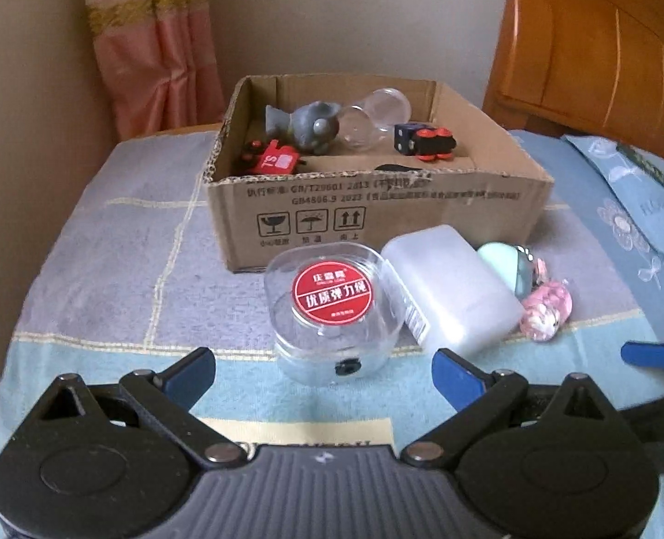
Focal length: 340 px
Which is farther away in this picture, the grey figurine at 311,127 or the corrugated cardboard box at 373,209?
grey figurine
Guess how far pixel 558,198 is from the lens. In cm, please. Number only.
34.8
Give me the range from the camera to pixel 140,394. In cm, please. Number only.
7.8
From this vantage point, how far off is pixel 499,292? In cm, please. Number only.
18.9
